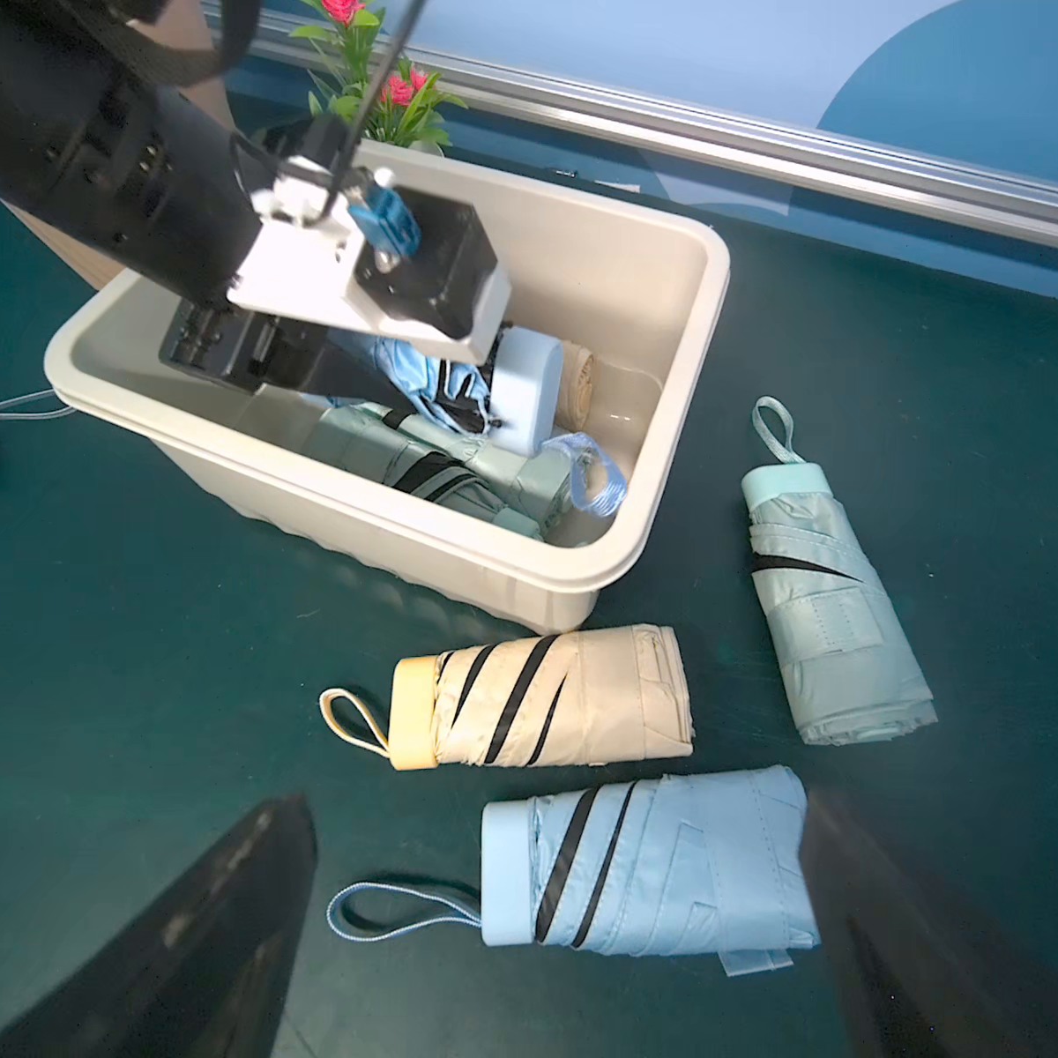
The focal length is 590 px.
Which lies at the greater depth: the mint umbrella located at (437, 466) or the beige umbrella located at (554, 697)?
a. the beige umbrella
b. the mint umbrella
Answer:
b.
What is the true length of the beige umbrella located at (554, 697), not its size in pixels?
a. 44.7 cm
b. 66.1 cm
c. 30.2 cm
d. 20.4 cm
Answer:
d.
